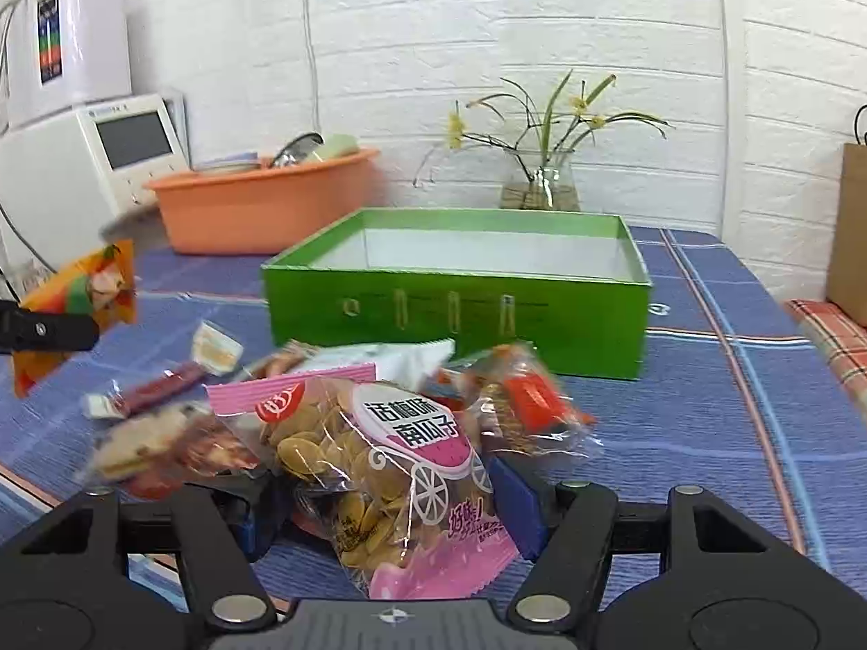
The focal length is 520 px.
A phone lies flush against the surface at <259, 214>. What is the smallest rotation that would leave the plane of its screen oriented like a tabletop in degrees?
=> 77
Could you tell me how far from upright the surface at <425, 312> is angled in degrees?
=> 1
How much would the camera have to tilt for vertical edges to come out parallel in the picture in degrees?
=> 24
